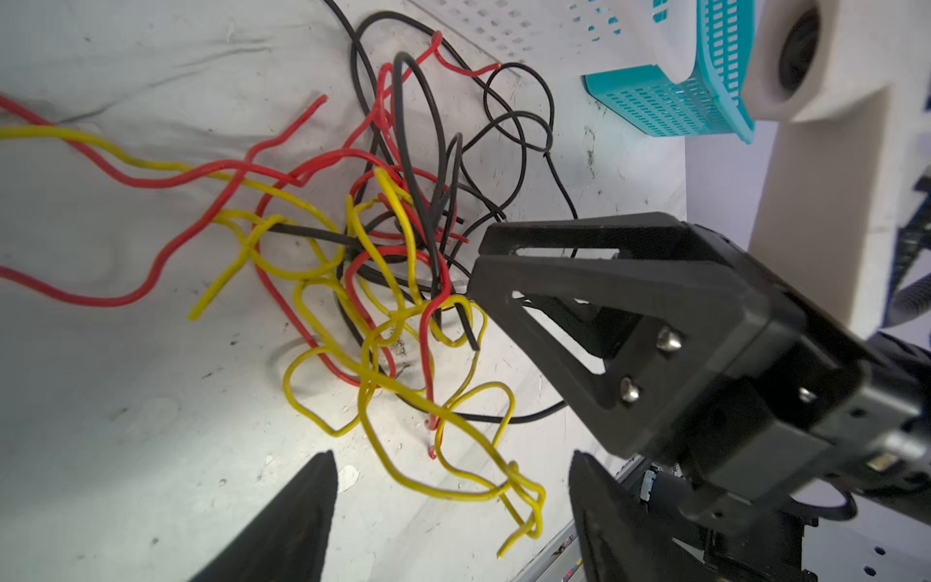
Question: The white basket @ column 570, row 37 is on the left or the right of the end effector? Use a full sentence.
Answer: To grasp the white basket @ column 570, row 37, the jaws have to slide right.

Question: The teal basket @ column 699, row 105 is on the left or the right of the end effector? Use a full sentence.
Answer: To grasp the teal basket @ column 699, row 105, the jaws have to slide right.

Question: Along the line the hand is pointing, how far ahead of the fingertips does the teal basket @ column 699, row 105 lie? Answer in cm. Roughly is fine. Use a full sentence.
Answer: The forward distance from the fingertips along the gripper's axis to the teal basket @ column 699, row 105 is 28 centimeters.

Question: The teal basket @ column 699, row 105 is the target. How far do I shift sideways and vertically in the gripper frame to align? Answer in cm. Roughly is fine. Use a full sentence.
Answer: To center the teal basket @ column 699, row 105 on the tool axis, the gripper moves 23 centimeters to the right and 9 centimeters up.

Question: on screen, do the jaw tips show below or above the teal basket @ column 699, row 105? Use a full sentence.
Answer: The jaw tips appear below the teal basket @ column 699, row 105 in the shot.

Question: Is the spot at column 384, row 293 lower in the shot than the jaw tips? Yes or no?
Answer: No.

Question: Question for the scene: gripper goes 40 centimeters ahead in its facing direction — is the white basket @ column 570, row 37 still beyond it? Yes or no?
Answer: No

